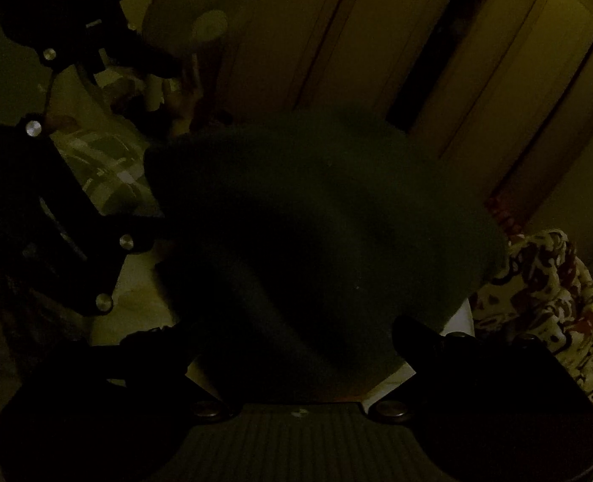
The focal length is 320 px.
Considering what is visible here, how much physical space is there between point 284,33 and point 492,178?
1432 millimetres

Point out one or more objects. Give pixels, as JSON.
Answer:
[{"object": "checked cloth", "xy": [105, 175]}]

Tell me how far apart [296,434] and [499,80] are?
1852 mm

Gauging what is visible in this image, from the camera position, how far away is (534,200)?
1.733m

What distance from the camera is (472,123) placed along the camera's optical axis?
1.448 metres

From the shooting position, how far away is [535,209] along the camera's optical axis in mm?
1809

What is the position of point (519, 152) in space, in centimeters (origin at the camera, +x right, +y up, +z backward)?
(134.3, 54.8, -151.4)

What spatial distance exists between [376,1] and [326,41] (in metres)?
0.326

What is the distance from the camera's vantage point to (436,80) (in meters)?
1.328

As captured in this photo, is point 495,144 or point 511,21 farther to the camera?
point 495,144

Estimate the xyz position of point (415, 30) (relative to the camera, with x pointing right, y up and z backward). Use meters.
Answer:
(0.570, 1.035, -1.218)

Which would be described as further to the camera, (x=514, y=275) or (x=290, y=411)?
(x=514, y=275)

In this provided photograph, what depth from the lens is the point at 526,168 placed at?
1575 millimetres

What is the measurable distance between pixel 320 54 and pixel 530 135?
131.0 cm

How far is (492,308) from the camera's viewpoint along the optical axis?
39.8cm

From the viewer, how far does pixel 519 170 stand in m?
1.589

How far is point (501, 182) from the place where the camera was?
5.434ft

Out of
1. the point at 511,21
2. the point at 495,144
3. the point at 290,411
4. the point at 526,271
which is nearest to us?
the point at 290,411
